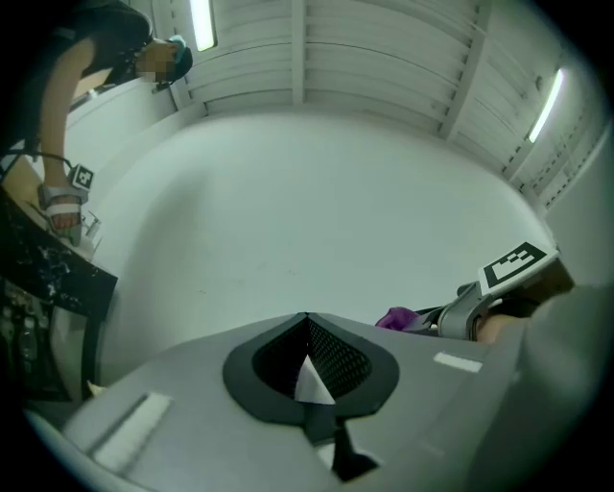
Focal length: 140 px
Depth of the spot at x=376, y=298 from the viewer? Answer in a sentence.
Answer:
The photo places the spot at x=376, y=298 at a depth of 28.8 cm.
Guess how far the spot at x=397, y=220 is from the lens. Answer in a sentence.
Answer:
The depth of the spot at x=397, y=220 is 39.7 cm.
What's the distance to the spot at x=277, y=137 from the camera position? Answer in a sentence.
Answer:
The spot at x=277, y=137 appears at a camera distance of 67.0 cm.
